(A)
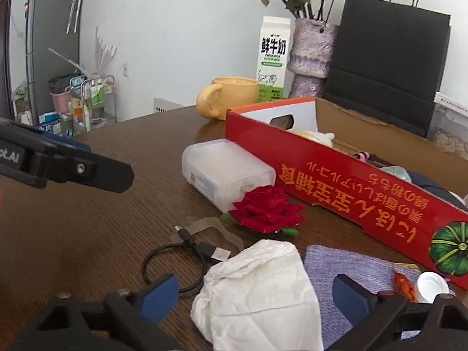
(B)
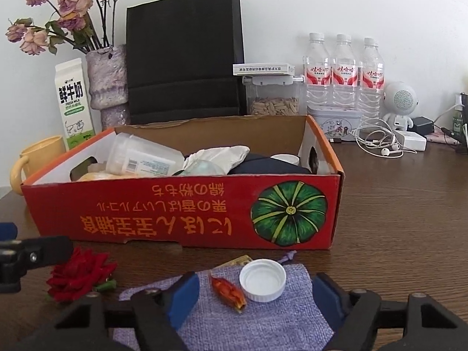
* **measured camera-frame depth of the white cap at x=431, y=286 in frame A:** 6.8 in
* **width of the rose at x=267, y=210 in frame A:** 2.0 in
